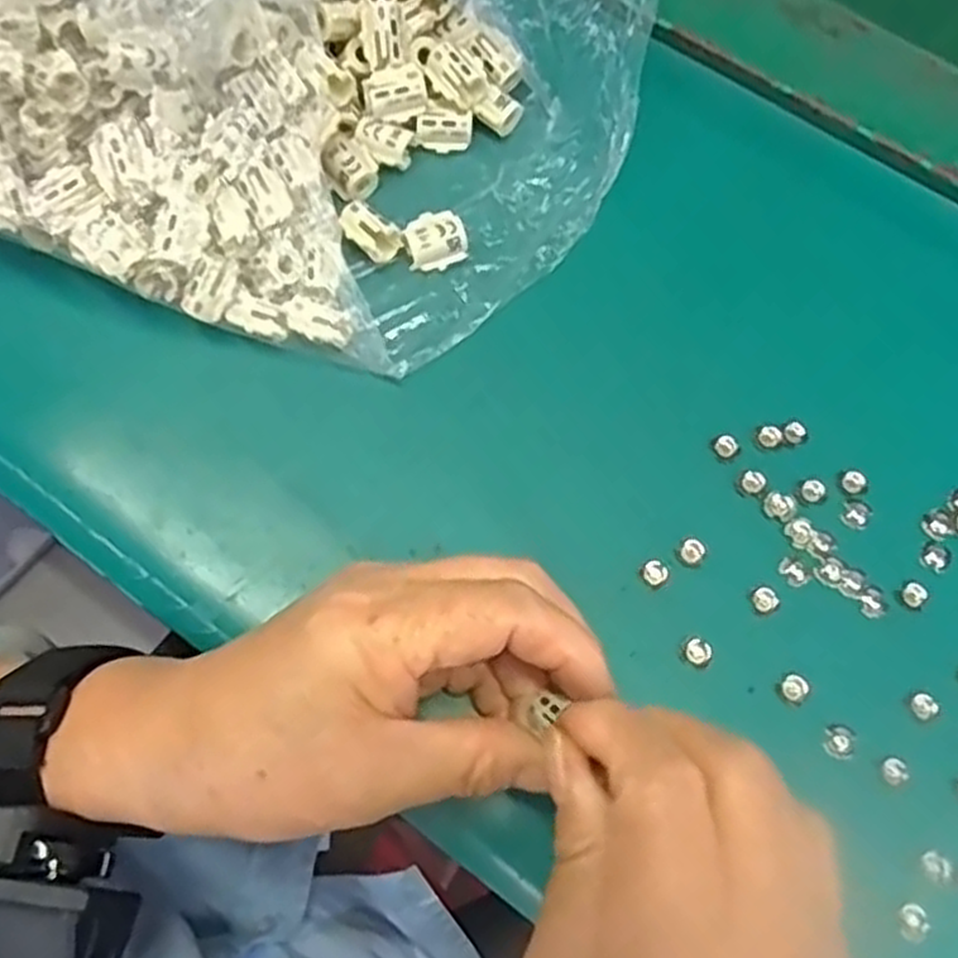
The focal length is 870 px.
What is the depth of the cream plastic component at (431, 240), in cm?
32.3
